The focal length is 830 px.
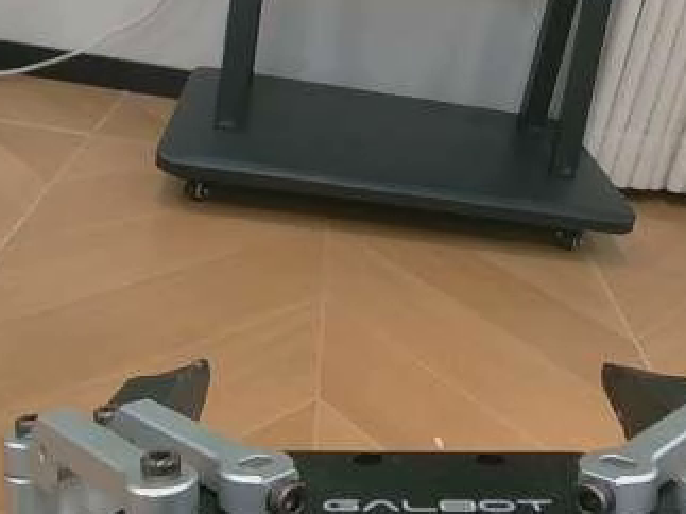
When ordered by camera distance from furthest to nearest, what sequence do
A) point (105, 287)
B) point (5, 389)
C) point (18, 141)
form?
point (18, 141) > point (105, 287) > point (5, 389)

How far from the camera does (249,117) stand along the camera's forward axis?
1.300 meters

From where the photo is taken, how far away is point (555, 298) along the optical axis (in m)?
1.127

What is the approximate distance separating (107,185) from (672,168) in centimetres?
96.1

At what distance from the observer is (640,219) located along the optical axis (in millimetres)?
1412

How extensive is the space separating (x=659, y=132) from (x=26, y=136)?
105.5cm

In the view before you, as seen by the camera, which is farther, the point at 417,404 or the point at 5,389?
the point at 417,404

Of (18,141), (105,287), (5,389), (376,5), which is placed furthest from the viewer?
(376,5)

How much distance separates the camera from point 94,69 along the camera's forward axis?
1.539 m

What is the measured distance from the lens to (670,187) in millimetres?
1470

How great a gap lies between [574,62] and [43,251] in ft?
2.614

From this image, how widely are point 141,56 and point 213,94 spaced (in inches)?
10.22

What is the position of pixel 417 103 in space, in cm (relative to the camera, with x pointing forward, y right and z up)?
(150.1, 13.6, 28.2)

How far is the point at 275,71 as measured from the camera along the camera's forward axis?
153.6cm

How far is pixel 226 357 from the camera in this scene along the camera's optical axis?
90.2cm

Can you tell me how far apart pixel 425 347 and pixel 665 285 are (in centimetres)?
44.7

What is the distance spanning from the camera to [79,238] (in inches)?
42.06

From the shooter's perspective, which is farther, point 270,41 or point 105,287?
point 270,41

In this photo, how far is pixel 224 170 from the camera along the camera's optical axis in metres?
1.129

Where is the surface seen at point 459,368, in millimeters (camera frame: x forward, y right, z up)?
(952, 133, -125)

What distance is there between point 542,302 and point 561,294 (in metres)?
0.044

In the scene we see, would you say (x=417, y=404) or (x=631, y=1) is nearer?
(x=417, y=404)

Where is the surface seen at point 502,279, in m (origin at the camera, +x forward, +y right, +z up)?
(1.152, 0.221, -0.029)
